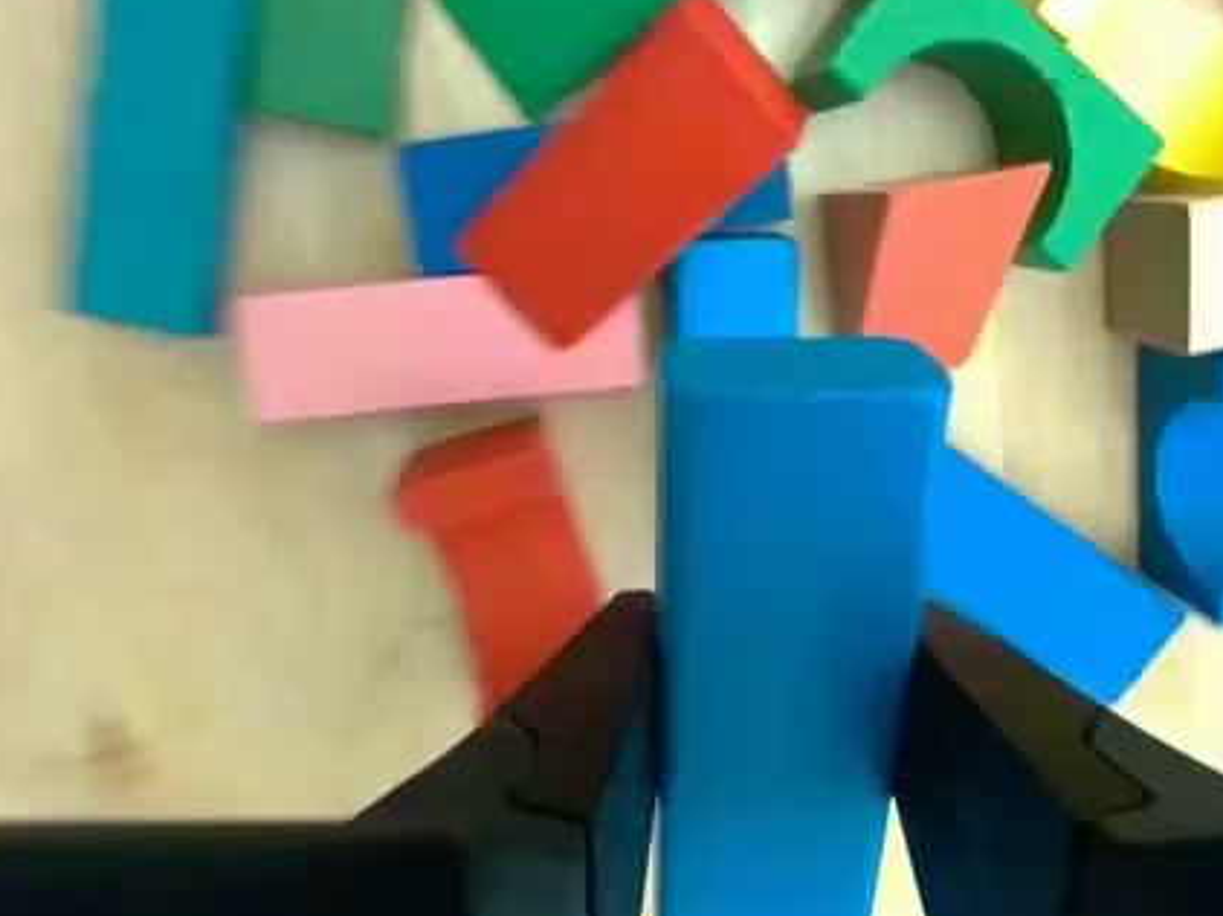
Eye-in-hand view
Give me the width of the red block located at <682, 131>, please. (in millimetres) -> The width of the red block located at <682, 131> is 29 mm.
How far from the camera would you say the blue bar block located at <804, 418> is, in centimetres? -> Measured from the camera, the blue bar block located at <804, 418> is 8.0 cm away.
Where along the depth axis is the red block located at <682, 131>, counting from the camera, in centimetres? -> Looking through the camera, the red block located at <682, 131> is about 15.8 cm away.
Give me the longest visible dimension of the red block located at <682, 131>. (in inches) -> The longest measurement of the red block located at <682, 131> is around 2.5 in.
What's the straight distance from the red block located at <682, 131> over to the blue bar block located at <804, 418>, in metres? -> The estimated distance from the blue bar block located at <804, 418> to the red block located at <682, 131> is 0.095 m.
